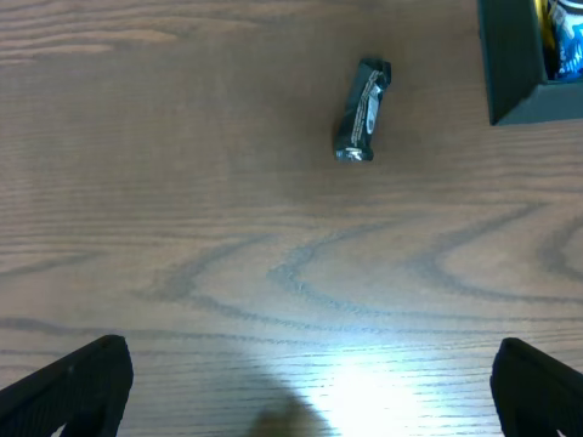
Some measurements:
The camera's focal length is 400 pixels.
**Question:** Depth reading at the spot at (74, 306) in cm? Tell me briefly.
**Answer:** Estimated at 34.1 cm.

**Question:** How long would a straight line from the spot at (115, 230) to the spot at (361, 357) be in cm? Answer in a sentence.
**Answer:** It's about 22.9 cm.

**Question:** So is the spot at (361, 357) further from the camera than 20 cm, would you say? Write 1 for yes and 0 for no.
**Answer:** 1

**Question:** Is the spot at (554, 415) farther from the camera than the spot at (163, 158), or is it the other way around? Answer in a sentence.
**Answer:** The spot at (163, 158) lies farther out.

